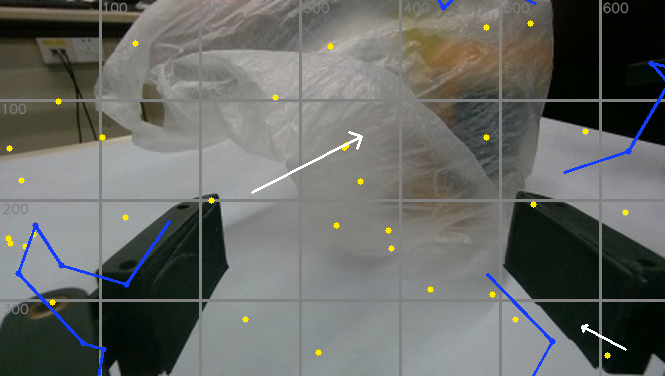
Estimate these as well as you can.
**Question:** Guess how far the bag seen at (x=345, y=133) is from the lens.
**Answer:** ~6.1 in

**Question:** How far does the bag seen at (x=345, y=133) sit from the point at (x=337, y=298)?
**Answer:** ~4.3 in

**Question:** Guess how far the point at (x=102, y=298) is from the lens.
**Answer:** ~2.5 in

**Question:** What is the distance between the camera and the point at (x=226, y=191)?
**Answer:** ~12.2 in

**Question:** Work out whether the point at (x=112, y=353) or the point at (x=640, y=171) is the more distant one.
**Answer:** the point at (x=640, y=171)

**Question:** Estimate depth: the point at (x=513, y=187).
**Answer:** ~8.7 in

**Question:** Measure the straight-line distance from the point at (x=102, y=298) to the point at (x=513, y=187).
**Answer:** ~9.0 in

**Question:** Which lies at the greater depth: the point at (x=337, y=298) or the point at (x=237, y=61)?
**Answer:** the point at (x=337, y=298)

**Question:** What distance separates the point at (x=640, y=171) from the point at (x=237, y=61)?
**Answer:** ~19.3 in

